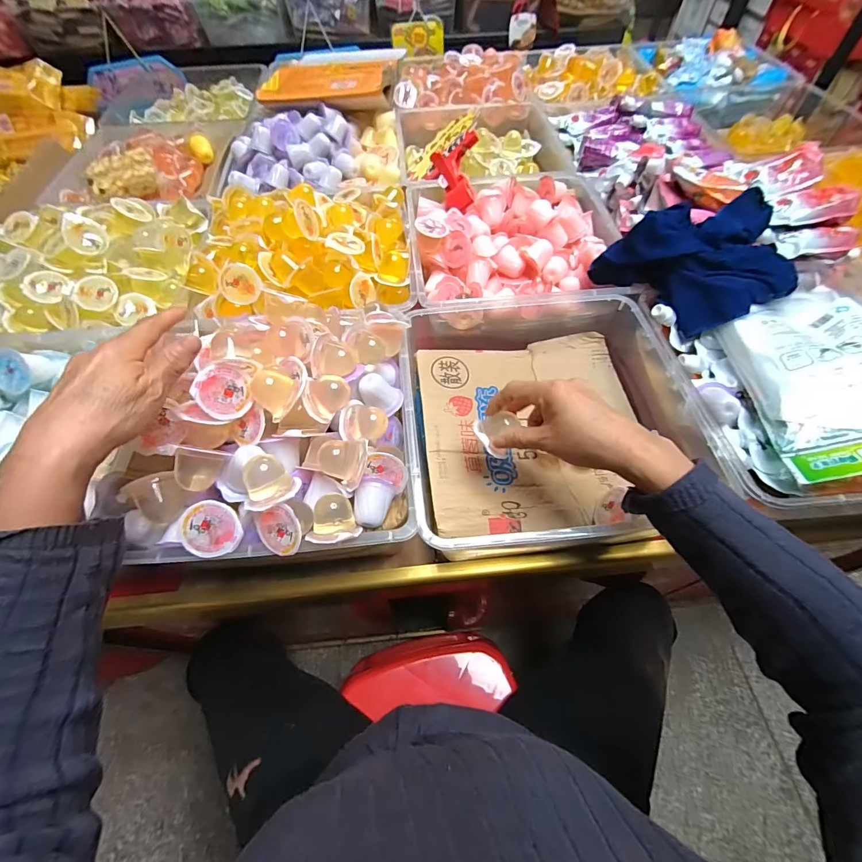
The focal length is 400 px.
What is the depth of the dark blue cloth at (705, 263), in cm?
50.3
